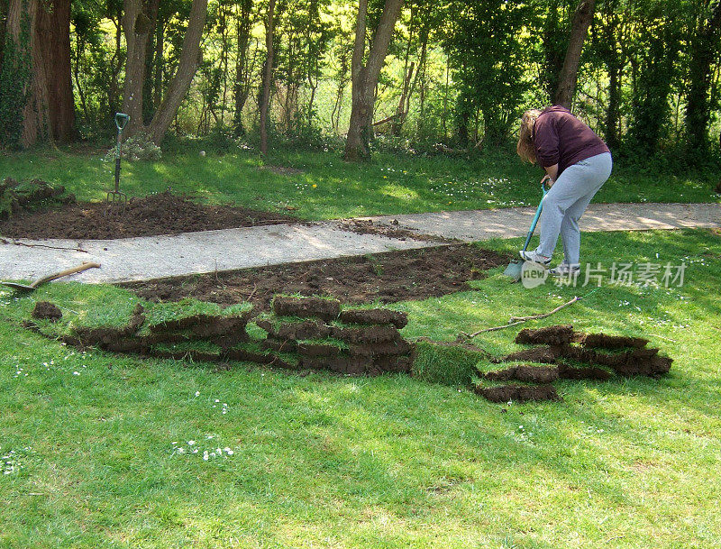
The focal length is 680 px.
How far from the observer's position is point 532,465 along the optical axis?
371 centimetres

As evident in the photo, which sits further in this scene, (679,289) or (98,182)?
(98,182)

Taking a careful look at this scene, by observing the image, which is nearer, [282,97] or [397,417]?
[397,417]

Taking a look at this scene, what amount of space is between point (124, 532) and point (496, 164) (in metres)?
13.4

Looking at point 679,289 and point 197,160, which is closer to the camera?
point 679,289

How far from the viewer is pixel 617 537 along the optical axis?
10.2ft

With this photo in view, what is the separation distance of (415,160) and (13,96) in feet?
27.2

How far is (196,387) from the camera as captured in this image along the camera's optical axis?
441 centimetres

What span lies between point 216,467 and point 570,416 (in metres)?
2.22

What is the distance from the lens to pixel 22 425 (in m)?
3.78

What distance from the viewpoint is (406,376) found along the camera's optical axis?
15.8ft

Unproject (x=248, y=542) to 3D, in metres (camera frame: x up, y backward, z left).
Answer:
(-1.16, -2.96, 0.49)

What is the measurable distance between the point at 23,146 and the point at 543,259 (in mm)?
10918

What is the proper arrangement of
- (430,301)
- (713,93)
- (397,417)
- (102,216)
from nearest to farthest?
(397,417) < (430,301) < (102,216) < (713,93)

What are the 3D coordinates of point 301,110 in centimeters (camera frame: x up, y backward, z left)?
(396, -1647, 143)

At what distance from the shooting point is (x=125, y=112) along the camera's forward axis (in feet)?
45.8

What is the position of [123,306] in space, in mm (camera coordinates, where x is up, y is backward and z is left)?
(-246, -5172, 1794)

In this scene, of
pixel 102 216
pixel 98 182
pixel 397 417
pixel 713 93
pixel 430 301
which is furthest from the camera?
pixel 713 93

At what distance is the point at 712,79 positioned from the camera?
639 inches

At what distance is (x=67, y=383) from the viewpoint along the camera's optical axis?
432 cm

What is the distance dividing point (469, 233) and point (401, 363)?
4.84 meters

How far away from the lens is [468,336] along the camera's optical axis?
5379 mm

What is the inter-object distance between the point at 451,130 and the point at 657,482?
1374 centimetres
